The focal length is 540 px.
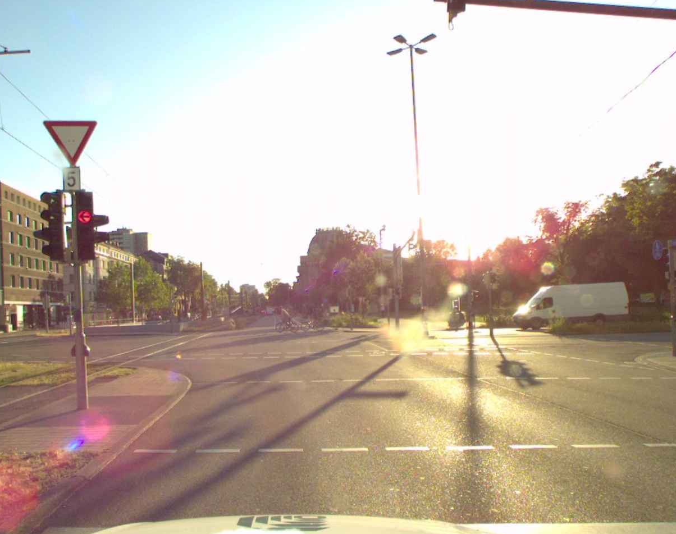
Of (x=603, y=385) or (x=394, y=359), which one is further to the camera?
(x=394, y=359)

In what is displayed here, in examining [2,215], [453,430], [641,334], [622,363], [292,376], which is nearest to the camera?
[453,430]

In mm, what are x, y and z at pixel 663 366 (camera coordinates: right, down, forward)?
(8274, 2602, 15084)

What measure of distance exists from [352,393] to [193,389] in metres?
3.22

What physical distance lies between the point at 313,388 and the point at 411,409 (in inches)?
109

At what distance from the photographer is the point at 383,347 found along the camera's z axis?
850 inches

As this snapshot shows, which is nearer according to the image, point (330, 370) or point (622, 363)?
point (330, 370)

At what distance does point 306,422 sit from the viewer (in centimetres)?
737

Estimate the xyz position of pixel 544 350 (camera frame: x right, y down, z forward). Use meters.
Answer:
(6.91, 2.89, 19.55)

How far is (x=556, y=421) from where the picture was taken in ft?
24.7

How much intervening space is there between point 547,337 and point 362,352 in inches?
401

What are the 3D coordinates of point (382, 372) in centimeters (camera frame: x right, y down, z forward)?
(97, 254, 1324)

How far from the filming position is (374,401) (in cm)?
899

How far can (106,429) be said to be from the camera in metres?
6.75

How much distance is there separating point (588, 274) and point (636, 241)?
638 inches

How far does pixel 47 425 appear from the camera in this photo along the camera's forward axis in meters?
6.94

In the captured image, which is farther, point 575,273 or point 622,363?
point 575,273

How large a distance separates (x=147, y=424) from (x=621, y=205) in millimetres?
62959

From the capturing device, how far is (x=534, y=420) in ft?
24.7

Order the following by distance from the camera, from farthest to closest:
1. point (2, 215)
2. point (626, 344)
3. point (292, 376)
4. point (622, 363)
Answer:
point (2, 215), point (626, 344), point (622, 363), point (292, 376)

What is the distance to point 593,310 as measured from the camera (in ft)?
119

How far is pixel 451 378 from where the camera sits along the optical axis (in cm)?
1194

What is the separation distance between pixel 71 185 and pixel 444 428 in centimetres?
673
